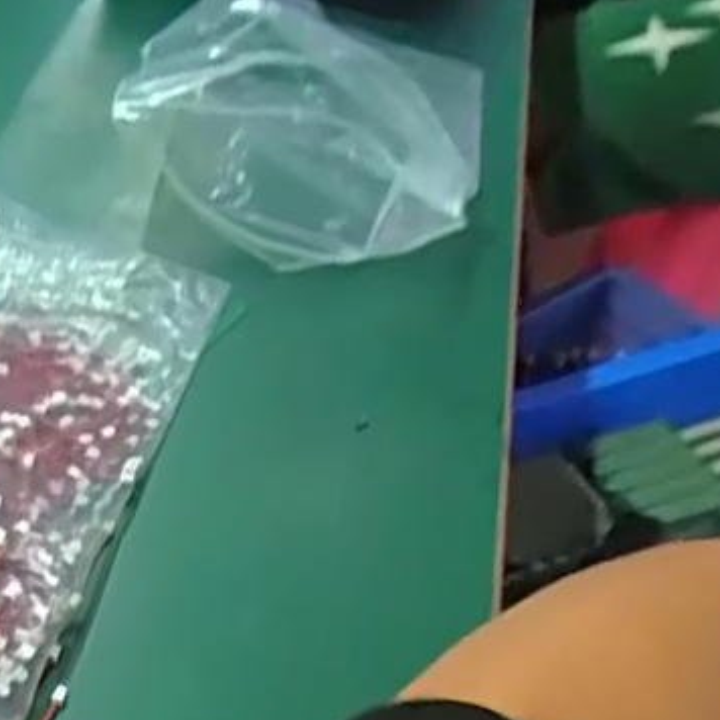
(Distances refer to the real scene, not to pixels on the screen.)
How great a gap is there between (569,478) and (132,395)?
1.664 feet

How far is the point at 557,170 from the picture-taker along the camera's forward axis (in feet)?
4.104

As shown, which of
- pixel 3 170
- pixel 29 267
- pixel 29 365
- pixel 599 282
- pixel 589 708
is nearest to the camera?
pixel 589 708

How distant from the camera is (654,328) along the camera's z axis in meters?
1.320

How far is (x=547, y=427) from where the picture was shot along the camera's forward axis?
0.907 metres

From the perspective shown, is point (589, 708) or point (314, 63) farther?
point (314, 63)

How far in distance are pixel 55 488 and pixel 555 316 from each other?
3.021 ft

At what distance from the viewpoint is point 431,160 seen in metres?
0.561

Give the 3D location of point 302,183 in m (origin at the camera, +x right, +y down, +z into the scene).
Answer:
(-0.028, -0.081, 0.576)

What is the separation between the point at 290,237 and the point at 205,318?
0.067 m

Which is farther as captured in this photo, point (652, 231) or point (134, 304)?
point (652, 231)

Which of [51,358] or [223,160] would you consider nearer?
[51,358]

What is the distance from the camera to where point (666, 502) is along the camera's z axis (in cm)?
88.2

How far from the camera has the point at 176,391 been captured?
1.490 feet

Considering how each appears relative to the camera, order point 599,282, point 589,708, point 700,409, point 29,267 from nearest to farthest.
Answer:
point 589,708 < point 29,267 < point 700,409 < point 599,282

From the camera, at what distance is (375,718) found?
0.289m

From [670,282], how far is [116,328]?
102.8 cm

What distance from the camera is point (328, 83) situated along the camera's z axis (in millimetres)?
535

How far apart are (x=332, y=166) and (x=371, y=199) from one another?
2.6 centimetres

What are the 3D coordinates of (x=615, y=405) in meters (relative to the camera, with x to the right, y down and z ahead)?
(0.190, 0.037, 0.941)

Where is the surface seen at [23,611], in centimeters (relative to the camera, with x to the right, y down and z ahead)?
(-9.9, 7.4, 34.2)

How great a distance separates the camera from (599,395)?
934 millimetres

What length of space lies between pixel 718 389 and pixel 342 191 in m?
0.506
